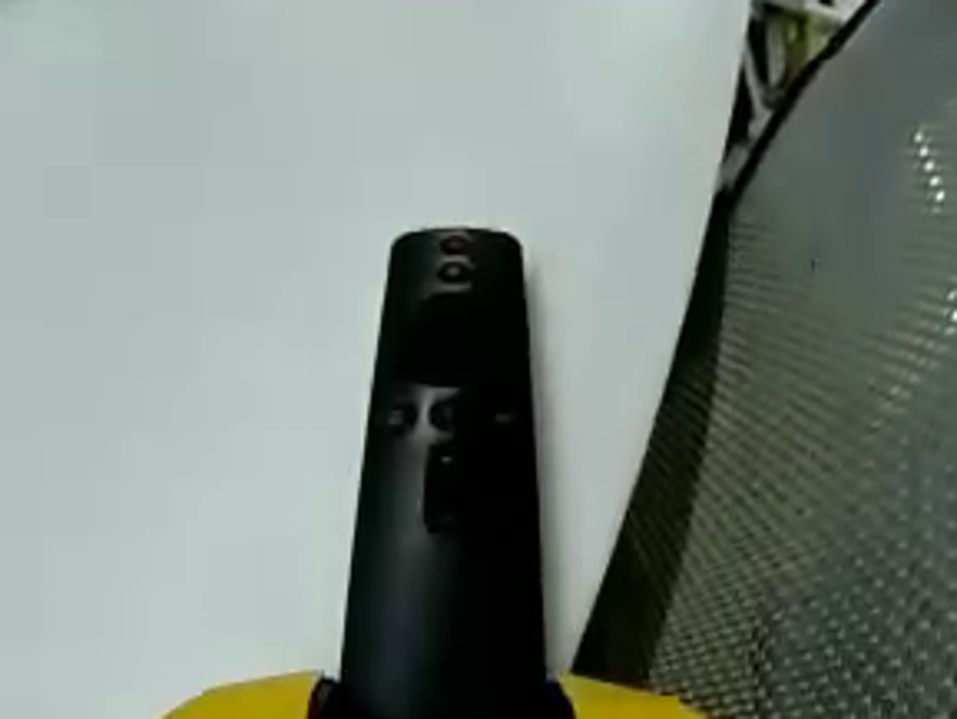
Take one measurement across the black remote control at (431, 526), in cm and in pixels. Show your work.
Physical size ≈ 3.3 cm
Edges: (359, 526), (538, 526)
Size in pixels = 538 - 359 = 179 px
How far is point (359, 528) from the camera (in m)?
0.130
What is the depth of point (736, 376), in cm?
18.1
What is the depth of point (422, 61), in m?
0.316
